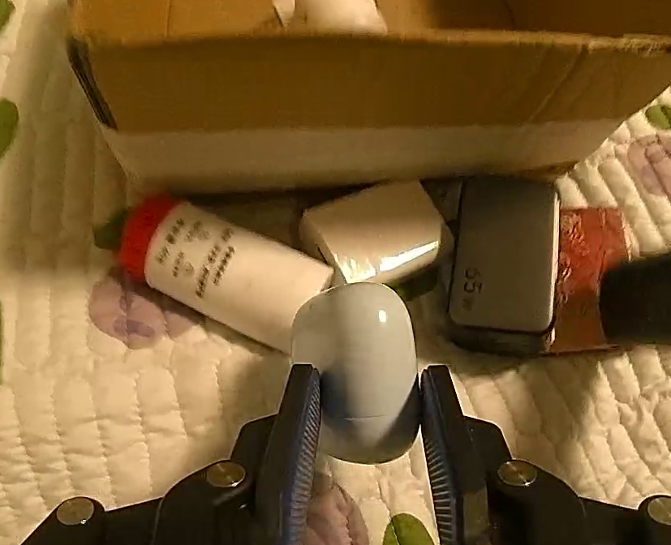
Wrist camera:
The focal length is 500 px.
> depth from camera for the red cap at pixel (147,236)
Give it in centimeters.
17.2
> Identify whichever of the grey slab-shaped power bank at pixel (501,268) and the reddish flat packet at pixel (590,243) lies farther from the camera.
reddish flat packet
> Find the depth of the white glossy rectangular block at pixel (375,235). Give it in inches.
7.6
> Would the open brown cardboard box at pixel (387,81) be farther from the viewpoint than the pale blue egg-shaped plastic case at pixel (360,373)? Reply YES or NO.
YES
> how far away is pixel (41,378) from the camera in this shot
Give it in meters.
0.154
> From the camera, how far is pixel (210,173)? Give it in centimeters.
17.5
